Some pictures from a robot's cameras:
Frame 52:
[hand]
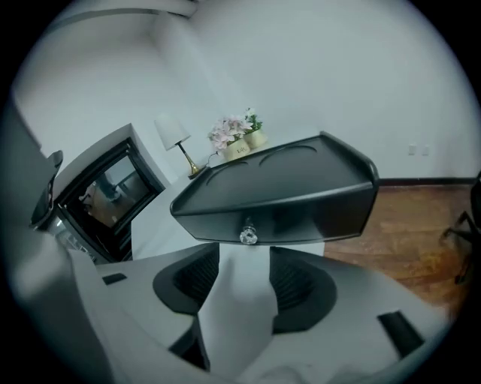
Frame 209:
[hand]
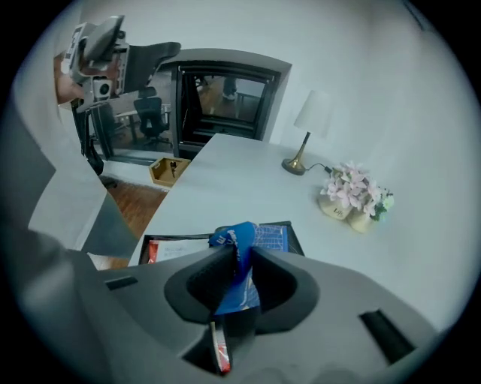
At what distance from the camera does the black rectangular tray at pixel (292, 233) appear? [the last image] I'd estimate 18.5 cm.
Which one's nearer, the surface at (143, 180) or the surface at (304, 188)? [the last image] Pretty sure it's the surface at (304, 188).
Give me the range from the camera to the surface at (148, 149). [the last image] Roughly 160.4 cm.
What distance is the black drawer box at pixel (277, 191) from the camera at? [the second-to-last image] Looks like 9.8 cm.
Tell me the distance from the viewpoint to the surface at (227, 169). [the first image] Estimated at 20.8 cm.
